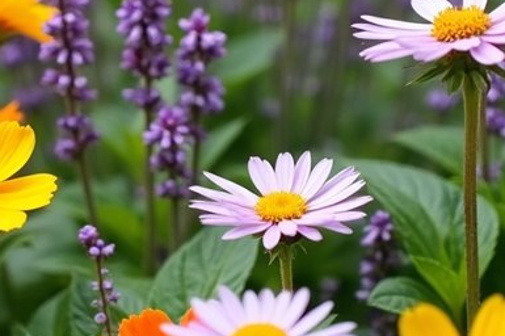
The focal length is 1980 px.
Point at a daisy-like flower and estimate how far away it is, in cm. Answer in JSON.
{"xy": [466, 25], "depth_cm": 56.1}
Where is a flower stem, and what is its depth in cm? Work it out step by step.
Position in the image: (471, 196)
Opposite edges: (471, 76), (471, 324)
Span in pixels = 324 - 76 = 248 px
Physical span ≈ 7.1 cm
Distance = focal length · physical span / span in pixels = 1980 · 7.1 / 248 = 56.7 cm
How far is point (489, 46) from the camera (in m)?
0.55
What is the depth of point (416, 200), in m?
0.68
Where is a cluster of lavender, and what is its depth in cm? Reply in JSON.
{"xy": [67, 53], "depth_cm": 67.7}
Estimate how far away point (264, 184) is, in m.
0.59
